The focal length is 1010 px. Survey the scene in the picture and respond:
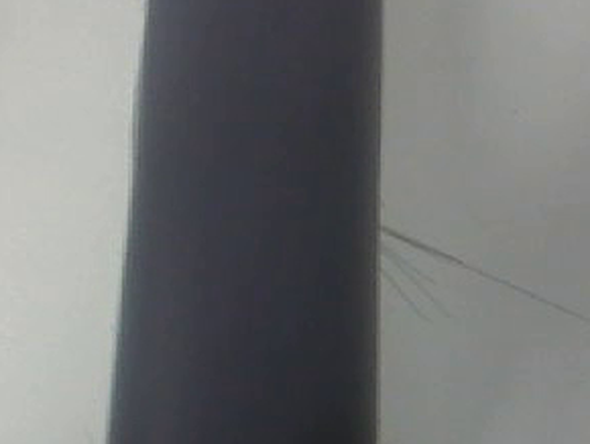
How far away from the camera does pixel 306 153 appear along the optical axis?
104 mm

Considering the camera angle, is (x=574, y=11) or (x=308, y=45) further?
(x=574, y=11)

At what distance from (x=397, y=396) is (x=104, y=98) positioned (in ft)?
0.39

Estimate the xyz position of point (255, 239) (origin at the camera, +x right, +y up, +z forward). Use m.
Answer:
(-0.004, -0.002, 0.100)

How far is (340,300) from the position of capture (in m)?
0.10

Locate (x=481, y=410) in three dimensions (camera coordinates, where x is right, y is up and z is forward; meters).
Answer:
(0.052, -0.053, 0.288)

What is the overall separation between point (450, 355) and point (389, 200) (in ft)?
0.15

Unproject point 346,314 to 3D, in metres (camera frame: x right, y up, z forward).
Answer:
(0.005, -0.009, 0.103)

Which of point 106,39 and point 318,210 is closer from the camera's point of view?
point 318,210

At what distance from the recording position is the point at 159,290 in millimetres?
101

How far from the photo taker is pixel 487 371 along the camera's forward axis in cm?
28.8

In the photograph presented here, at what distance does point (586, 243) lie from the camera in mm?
290

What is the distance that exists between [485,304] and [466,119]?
5.2cm

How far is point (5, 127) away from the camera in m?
0.28

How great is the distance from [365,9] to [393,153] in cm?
17.8

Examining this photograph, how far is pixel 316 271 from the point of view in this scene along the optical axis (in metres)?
0.10

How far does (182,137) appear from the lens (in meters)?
0.10

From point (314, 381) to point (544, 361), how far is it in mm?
203

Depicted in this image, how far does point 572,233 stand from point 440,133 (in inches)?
1.81

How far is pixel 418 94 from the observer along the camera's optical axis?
0.950 ft

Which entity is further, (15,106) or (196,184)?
(15,106)
